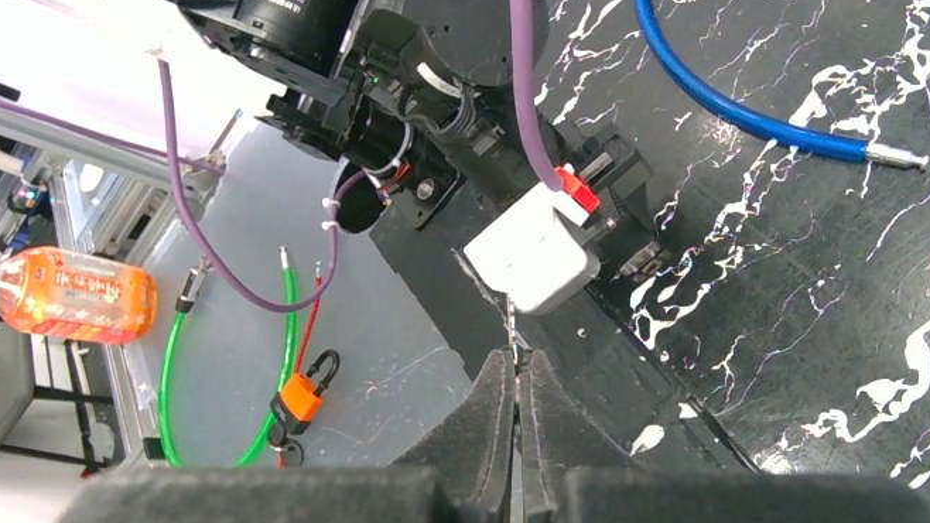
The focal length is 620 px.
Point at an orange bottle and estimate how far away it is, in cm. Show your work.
Pixel: (65, 294)
Endpoints: (61, 336), (74, 254)
Span in the image = sqrt((74 - 61)^2 + (336 - 254)^2) = 83 px
Real span ≈ 10.2 cm
Depth = focal length * real span / span in the image = 620 * 10.2 / 83 = 76.2 cm
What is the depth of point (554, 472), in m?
0.076
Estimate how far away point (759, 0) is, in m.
0.428
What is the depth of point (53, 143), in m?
0.684
